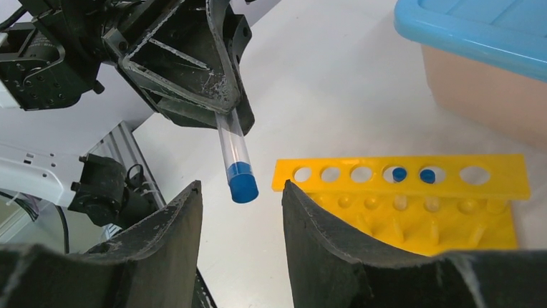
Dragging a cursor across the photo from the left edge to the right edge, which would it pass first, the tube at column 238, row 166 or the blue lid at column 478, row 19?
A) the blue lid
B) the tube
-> B
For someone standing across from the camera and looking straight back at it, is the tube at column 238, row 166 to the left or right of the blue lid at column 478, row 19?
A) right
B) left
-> A
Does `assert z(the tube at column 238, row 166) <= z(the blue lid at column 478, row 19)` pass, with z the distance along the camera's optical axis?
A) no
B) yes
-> B
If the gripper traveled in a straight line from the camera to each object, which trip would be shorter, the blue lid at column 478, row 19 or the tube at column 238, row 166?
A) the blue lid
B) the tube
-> B
